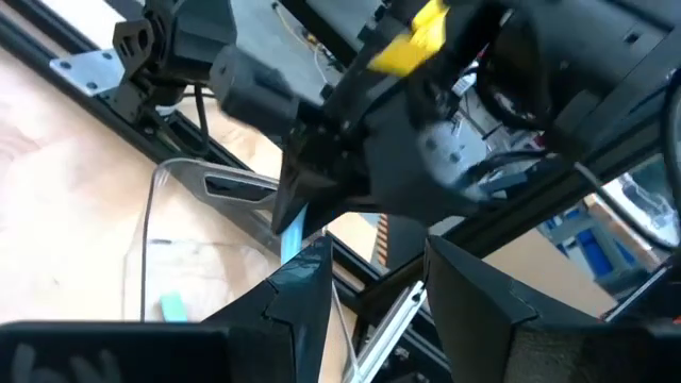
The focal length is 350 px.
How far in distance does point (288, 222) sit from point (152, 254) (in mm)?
170

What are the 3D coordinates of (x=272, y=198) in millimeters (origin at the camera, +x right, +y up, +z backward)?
(-72, -4, -352)

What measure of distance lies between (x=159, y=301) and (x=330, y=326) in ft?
0.64

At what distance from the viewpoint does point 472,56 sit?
0.584 ft

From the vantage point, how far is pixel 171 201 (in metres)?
0.37

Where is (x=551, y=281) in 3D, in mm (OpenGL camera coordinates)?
(1131, -470, -1857)

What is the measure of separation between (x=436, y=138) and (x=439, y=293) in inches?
3.77

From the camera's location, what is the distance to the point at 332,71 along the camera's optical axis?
121.45 inches

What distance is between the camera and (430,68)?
175 millimetres

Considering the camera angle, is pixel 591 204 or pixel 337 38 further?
pixel 591 204

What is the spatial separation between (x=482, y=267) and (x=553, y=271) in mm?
2098

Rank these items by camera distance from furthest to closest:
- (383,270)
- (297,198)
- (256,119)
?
(383,270) → (297,198) → (256,119)

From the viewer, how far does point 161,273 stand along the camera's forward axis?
32.0cm

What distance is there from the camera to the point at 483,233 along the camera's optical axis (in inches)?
13.68

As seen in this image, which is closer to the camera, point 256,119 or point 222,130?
point 256,119

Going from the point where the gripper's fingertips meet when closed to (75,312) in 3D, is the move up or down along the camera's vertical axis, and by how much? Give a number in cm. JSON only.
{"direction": "down", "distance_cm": 7.1}

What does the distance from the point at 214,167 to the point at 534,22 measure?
251mm

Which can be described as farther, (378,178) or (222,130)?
(222,130)

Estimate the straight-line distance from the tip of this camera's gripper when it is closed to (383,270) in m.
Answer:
0.42

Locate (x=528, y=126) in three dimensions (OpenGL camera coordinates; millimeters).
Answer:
(90, 33, -167)

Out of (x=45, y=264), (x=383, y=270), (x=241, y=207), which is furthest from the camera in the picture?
(x=383, y=270)

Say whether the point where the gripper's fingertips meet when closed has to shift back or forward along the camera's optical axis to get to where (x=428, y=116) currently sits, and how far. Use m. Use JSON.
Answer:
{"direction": "forward", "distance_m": 0.059}

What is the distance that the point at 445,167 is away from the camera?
0.16 m

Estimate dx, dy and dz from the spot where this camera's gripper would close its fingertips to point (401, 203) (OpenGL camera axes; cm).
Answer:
(1.8, 1.5, -5.6)

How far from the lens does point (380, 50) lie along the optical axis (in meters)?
0.18

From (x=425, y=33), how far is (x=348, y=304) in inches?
13.92

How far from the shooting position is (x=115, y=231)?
31.7 centimetres
